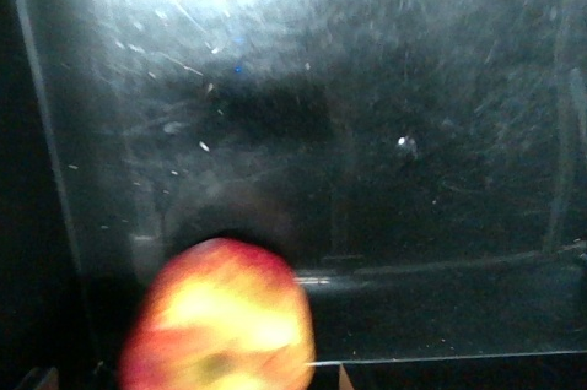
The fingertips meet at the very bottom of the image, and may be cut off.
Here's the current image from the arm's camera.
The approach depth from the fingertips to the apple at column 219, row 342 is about 1.2 cm.
